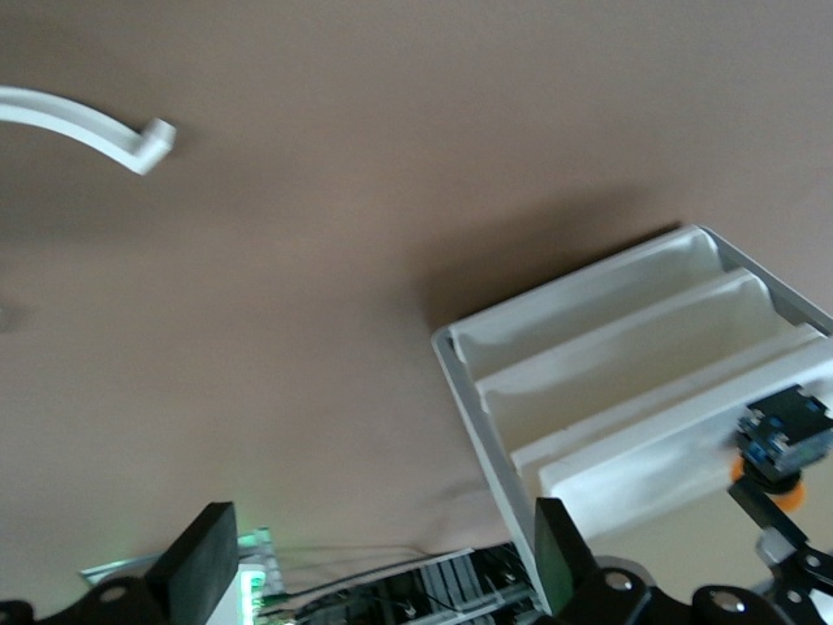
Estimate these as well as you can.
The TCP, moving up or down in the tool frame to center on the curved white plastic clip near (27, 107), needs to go 157 mm up.
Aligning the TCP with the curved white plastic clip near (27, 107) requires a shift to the left.
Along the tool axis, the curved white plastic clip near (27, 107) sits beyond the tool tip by 94 mm.
